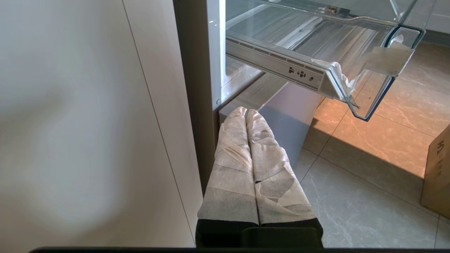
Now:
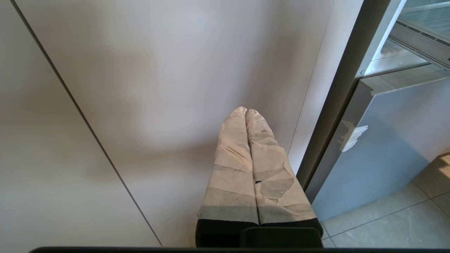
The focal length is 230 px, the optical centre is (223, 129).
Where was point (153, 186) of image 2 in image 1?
out of view
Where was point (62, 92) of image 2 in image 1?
out of view
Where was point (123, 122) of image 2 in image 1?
out of view
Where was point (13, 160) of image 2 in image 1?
out of view
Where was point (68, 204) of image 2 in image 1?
out of view
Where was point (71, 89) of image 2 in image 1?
out of view
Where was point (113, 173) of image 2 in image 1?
out of view
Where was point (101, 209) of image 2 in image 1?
out of view
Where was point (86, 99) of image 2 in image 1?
out of view
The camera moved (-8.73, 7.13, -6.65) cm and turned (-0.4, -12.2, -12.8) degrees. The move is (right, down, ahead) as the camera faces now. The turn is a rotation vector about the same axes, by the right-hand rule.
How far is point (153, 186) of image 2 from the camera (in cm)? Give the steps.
Same point in image 1: out of view, so can't triangulate
Depth ≈ 59.2 cm
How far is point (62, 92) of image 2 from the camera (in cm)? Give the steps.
Same point in image 1: out of view, so can't triangulate
Depth ≈ 34.7 cm
